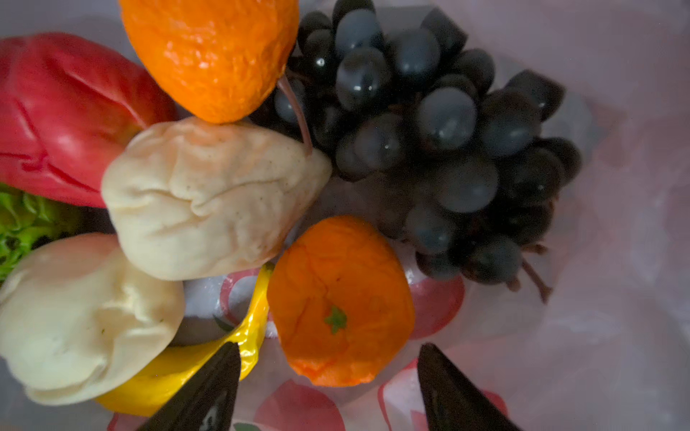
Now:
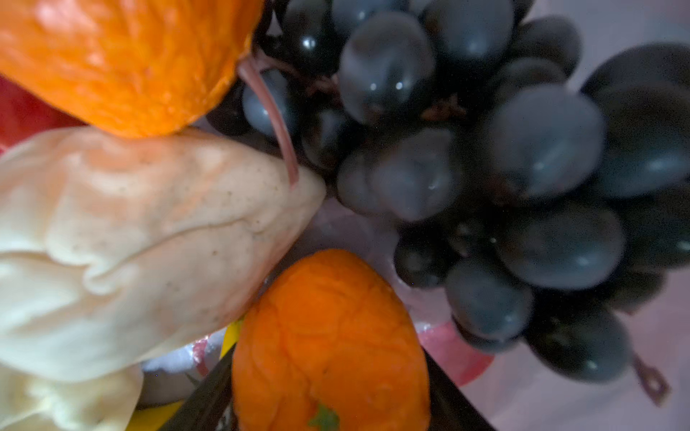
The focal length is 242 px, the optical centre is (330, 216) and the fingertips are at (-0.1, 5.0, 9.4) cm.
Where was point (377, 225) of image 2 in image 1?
[368, 196]
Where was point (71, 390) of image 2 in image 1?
[147, 293]
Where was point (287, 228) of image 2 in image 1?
[305, 192]
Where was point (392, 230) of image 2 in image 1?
[378, 198]
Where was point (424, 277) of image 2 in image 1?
[398, 228]
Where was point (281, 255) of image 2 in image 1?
[300, 213]
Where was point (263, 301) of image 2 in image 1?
[293, 246]
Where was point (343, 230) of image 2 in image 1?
[347, 201]
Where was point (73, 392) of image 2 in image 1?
[148, 295]
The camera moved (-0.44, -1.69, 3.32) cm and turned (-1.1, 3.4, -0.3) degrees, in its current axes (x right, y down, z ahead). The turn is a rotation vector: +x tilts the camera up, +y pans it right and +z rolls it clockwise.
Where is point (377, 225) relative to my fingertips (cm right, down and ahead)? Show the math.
Match in image 1: (368, 196)
Lens distortion: small
Corrected for the turn = (368, 196) rotated by (1.1, -3.4, 0.3) degrees = (354, 192)
Disparity in y = 192 - 225 = -33 px
Pixels from centre = 192 - 216 = -24 px
Depth = (focal length × move down - pixels from centre × move ahead) / disparity = (242 × (-1.69) - (-24) × 3.32) / (-33) = (-408.98 - (-79.68)) / (-33) = -329.3 / (-33) = 10.0 cm
Right of the camera = (x - centre x) × depth / focal length = (377 - 330) × 10.0 / 242 = 1.9 cm
Down from the camera = (y - centre y) × depth / focal length = (225 - 216) × 10.0 / 242 = 0.4 cm
From the fingertips = (right, down, depth) - fingertips = (1.9, 0.4, 10.0) - (-0.1, 5.0, 9.4) = (2.0, -4.6, 0.6) cm
Between the fingers? no
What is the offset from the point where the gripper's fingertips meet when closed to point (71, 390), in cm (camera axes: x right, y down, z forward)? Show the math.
Match in image 1: (147, 293)
Lens distortion: small
Corrected for the turn = (147, 293) rotated by (1.1, -3.4, 0.3) degrees = (124, 290)
Disparity in y = 290 - 390 = -100 px
Pixels from centre = 290 - 216 = 74 px
Depth = (focal length × move down - pixels from centre × move ahead) / disparity = (242 × (-1.69) - 74 × 3.32) / (-100) = (-408.98 - 245.68) / (-100) = -654.66 / (-100) = 6.5 cm
Right of the camera ≈ -6.9 cm
Down from the camera ≈ 4.5 cm
From the fingertips = (right, down, depth) - fingertips = (-6.9, 4.5, 6.5) - (-0.1, 5.0, 9.4) = (-6.8, -0.5, -2.9) cm
Between the fingers? no
